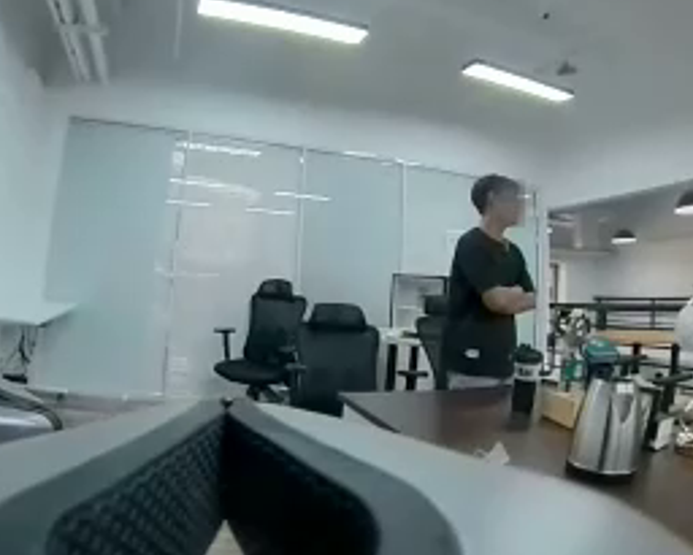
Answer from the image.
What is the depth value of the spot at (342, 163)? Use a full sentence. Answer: From the lens, the spot at (342, 163) is about 4011mm away.
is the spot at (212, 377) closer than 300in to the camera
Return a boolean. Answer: true
